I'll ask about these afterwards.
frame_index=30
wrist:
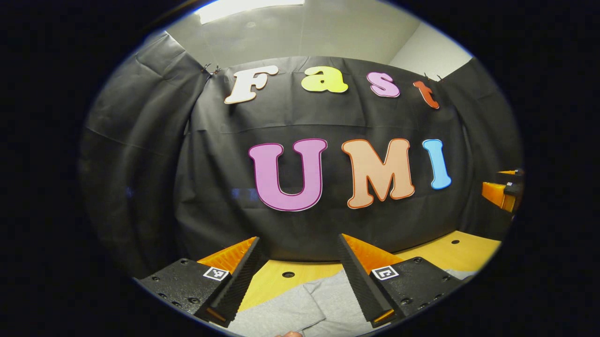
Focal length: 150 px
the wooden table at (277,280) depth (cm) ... 43.7
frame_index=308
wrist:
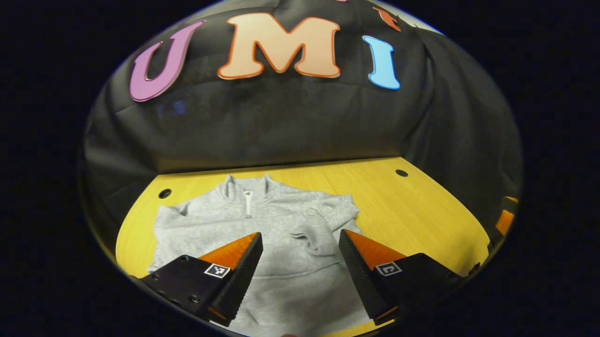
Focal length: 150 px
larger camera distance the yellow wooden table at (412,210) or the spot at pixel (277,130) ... spot at pixel (277,130)
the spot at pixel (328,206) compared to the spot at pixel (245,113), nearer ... spot at pixel (328,206)
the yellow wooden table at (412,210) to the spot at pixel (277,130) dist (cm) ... 45.9
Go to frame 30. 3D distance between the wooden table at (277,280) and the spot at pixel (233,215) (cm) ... 37.3
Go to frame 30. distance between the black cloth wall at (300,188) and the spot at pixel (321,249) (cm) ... 32.9
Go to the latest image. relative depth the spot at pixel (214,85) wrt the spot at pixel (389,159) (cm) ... -25.4
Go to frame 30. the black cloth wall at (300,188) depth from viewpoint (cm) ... 60.3
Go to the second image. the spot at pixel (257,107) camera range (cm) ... 37.6
